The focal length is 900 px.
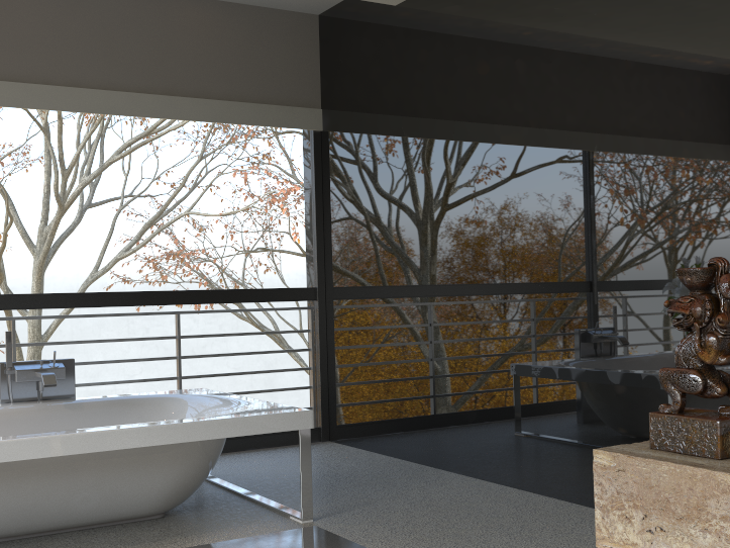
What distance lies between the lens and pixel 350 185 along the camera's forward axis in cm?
599

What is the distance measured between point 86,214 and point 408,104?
122 inches

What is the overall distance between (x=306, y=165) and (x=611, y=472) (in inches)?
371

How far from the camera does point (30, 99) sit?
523cm

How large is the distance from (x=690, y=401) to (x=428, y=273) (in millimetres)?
1861

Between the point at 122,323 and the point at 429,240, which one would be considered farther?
the point at 122,323

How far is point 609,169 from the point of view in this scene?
4119 millimetres

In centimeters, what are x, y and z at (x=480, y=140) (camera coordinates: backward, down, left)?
(-487, -72, -62)

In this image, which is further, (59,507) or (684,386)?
(59,507)

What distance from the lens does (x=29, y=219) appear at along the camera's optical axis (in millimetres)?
6819

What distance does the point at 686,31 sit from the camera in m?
3.77

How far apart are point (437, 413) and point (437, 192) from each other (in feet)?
4.17

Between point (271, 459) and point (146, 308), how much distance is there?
7.00ft

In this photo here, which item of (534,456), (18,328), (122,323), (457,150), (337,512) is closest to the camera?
(337,512)

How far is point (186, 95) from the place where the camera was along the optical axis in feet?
18.9

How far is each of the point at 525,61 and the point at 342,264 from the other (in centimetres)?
206

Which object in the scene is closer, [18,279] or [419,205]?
[419,205]

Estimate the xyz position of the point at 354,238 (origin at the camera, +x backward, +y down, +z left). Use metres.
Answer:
(-5.96, -0.24, 0.07)

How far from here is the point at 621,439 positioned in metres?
4.08

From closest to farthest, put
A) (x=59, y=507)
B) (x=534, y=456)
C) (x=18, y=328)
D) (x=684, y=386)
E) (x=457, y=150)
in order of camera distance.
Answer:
(x=684, y=386)
(x=59, y=507)
(x=534, y=456)
(x=457, y=150)
(x=18, y=328)

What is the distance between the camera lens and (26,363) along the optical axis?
469cm

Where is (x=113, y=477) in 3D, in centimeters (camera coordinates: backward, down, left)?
(-381, 88, 109)

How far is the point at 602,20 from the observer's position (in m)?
4.15
